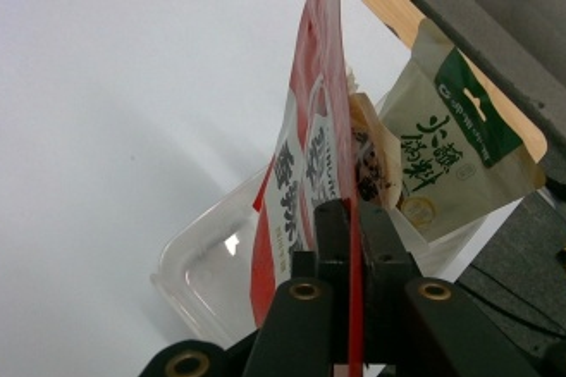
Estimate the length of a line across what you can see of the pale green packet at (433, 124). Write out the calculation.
Real size ≈ 12.3 cm
Endpoints: (403, 71), (483, 214)
Apparent size = √((483 - 403)² + (214 - 71)²) = 164 px
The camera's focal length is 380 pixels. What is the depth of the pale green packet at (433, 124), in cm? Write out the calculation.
Distance from the camera = focal length × real size / apparent size = 380 × 12.3 / 164 = 28.5 cm
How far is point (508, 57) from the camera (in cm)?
140.0
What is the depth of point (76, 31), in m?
0.350
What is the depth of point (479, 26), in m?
1.421
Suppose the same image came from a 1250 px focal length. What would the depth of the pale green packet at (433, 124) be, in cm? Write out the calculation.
Distance from the camera = focal length × real size / apparent size = 1250 × 12.3 / 164 = 93.8 cm
